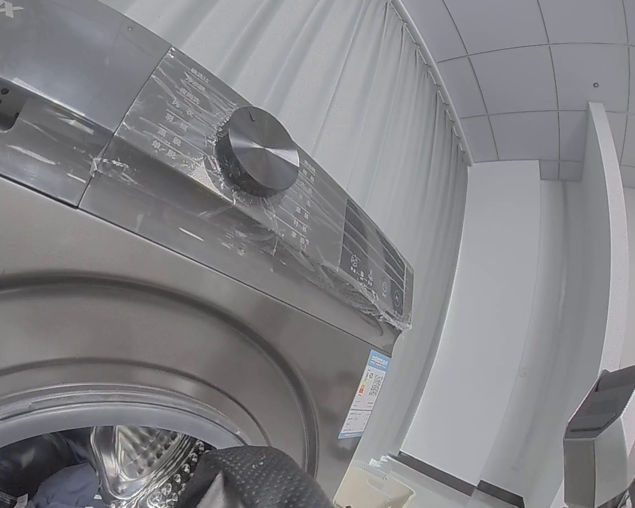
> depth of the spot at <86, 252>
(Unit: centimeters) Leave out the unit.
11.0
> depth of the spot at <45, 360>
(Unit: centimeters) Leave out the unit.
9.8
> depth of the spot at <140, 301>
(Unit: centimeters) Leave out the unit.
14.0
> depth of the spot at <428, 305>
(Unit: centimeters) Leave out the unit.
196.1
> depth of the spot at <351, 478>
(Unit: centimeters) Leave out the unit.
82.0
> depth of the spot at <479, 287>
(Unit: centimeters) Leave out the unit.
222.0
